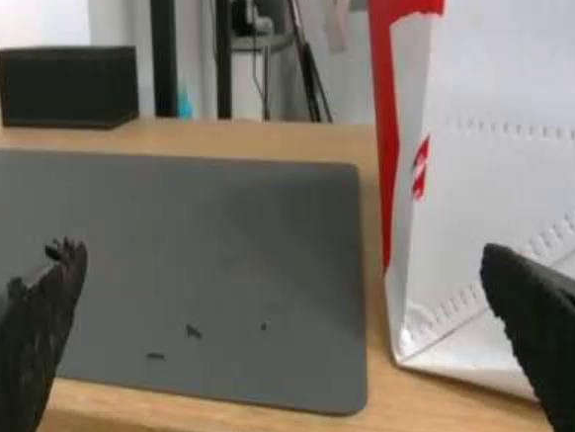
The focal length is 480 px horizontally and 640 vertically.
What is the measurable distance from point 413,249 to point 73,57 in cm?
67.9

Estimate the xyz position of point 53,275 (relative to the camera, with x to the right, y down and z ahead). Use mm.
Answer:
(-53, 10, 105)

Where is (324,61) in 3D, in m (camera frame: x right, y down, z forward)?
(0.219, -0.700, 3.015)

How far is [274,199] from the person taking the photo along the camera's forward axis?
503mm

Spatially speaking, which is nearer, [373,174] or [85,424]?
[85,424]

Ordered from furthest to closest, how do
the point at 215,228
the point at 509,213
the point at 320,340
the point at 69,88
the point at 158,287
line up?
the point at 69,88, the point at 215,228, the point at 158,287, the point at 320,340, the point at 509,213

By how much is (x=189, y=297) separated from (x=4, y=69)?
2.087 ft

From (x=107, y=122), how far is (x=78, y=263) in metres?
0.708

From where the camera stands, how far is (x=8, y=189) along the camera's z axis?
1.692 ft

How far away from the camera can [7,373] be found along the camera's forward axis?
0.083 metres

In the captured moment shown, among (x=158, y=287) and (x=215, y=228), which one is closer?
(x=158, y=287)

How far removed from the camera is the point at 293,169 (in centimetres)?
59.6

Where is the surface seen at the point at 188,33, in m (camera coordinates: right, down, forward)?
(-0.276, -0.377, 1.338)

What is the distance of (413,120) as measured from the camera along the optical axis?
0.246 meters

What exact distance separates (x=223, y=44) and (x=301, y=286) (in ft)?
4.167

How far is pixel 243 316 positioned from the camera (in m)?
0.309

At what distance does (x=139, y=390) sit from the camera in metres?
0.247

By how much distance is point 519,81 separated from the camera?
0.215 meters

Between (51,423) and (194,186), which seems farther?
(194,186)

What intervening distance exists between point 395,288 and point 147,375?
142 millimetres

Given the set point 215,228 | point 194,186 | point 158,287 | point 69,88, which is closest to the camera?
point 158,287

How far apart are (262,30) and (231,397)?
223.9cm

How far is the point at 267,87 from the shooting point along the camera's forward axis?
2.064 metres
